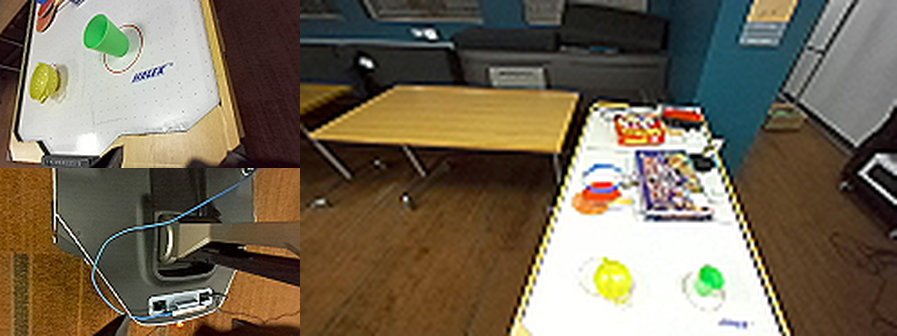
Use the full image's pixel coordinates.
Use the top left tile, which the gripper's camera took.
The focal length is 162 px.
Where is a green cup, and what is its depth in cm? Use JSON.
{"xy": [106, 36], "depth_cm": 31.6}
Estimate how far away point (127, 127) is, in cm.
33.2
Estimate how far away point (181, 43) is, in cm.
30.4
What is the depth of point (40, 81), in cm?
54.2
